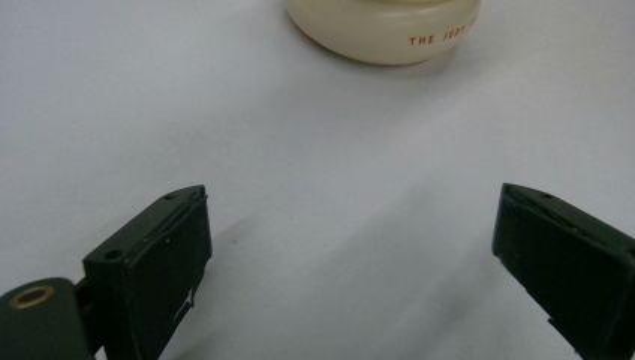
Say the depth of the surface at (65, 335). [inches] 1.9 in
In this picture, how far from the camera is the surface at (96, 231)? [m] 0.110 m
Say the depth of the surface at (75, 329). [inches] 2.0 in
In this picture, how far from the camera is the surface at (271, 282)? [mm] 107 mm
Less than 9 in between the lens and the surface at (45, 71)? yes
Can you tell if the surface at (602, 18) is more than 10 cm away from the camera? yes
